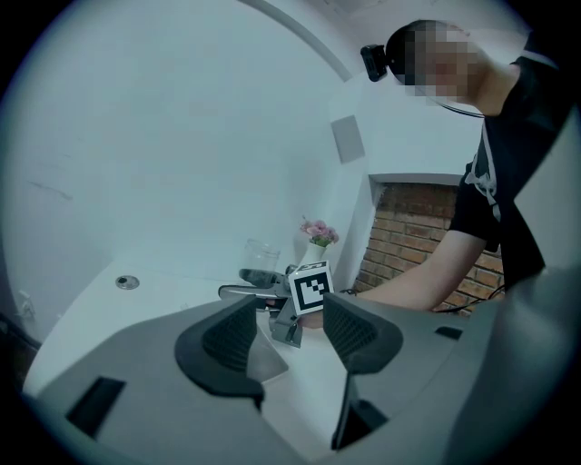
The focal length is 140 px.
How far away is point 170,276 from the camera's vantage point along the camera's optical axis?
353 mm

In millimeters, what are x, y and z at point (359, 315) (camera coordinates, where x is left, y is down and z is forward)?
(-33, 41, 56)

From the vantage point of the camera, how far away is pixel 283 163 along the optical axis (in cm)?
52.7

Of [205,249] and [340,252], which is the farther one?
[340,252]

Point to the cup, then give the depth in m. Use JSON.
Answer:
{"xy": [260, 259], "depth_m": 0.227}

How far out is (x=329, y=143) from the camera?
0.64m

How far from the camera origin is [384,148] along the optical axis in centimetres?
56.2

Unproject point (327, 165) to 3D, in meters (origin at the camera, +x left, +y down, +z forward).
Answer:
(-0.187, -0.337, 0.651)

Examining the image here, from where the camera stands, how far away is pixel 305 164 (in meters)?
0.58

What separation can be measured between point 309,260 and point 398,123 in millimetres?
859

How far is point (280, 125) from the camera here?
0.48m

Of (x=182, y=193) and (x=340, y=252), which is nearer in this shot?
(x=182, y=193)

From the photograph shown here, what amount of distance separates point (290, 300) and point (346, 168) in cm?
71.7

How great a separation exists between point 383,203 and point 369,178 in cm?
16.8

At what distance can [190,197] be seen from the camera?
1.198 ft

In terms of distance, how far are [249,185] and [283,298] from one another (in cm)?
40.4

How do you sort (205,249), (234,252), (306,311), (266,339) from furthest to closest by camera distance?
(234,252) → (205,249) → (266,339) → (306,311)

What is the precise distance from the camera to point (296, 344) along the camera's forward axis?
225 millimetres
